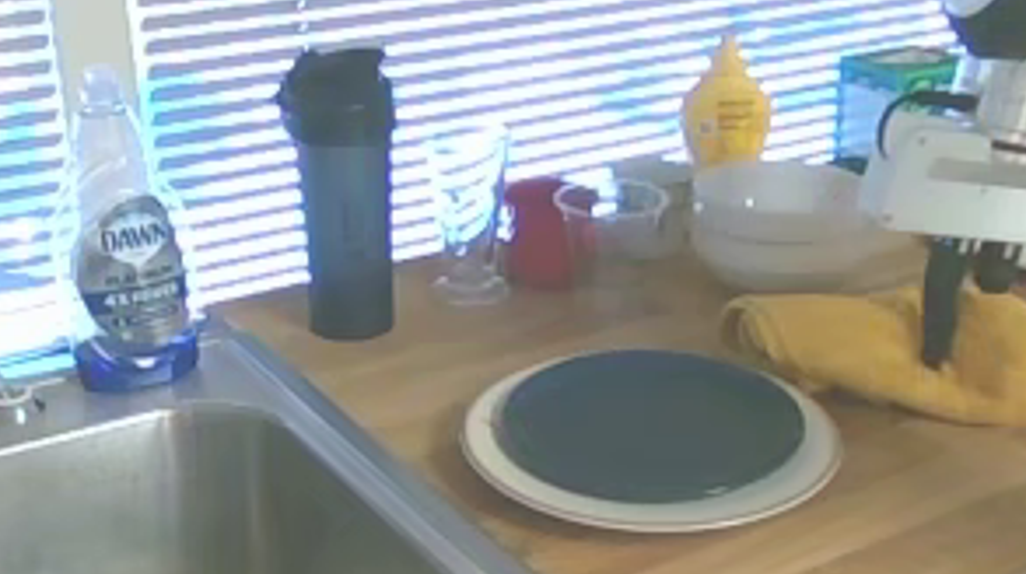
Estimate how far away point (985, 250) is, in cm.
100.6
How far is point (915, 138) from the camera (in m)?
0.935
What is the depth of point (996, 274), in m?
0.996
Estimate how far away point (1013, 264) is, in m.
0.997
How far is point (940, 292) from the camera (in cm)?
99.7
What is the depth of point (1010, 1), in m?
0.802
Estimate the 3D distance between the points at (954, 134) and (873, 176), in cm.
5.8
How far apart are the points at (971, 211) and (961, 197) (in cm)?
1.4
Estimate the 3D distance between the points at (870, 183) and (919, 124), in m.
0.051
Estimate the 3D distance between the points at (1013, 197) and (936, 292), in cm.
8.3
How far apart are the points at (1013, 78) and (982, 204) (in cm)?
8.9
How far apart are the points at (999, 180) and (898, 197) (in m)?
0.082
